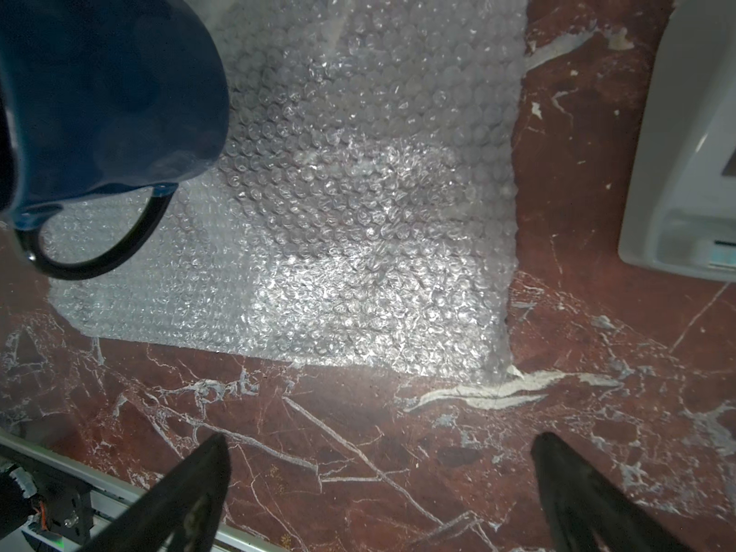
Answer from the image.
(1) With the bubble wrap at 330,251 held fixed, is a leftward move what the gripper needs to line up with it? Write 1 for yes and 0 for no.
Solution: 1
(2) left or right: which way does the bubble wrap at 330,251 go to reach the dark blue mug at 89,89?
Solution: Left
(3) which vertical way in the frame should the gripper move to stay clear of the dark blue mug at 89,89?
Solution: Down
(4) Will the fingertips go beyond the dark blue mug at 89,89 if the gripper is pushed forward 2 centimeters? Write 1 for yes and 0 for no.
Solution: 0
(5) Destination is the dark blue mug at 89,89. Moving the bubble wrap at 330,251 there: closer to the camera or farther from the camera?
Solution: Closer
